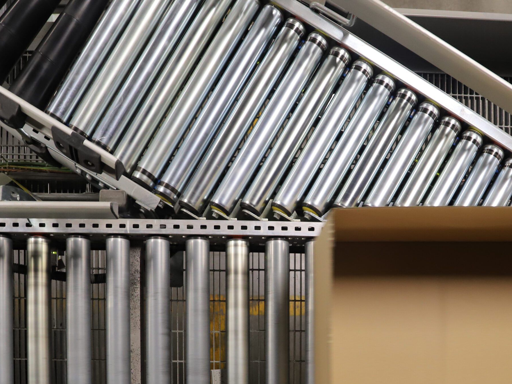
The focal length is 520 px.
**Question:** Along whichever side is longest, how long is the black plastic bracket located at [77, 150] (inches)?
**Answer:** 5 inches

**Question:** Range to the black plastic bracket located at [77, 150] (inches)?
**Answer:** 39 inches

